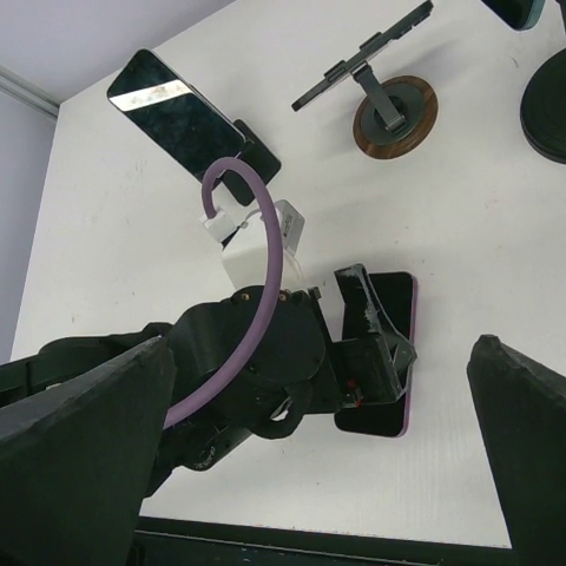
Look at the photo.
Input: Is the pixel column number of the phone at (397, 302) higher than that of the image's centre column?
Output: yes
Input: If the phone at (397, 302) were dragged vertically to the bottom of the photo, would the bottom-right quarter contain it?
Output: yes
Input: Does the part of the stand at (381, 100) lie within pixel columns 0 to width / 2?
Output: no
